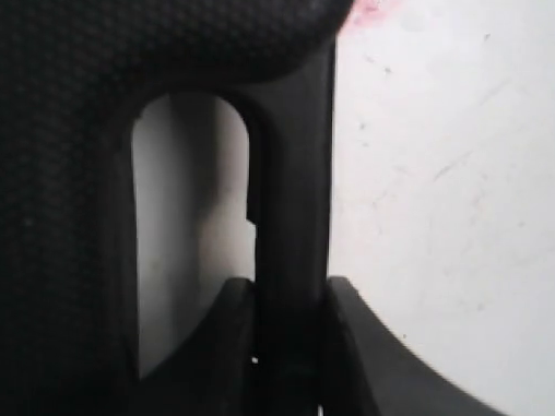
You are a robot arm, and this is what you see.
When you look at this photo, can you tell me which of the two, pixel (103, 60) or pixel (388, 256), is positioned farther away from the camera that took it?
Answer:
pixel (388, 256)
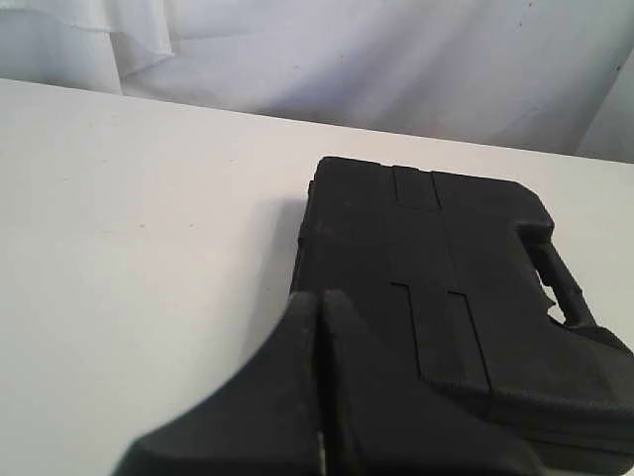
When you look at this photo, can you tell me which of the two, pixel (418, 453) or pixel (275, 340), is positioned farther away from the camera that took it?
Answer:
pixel (275, 340)
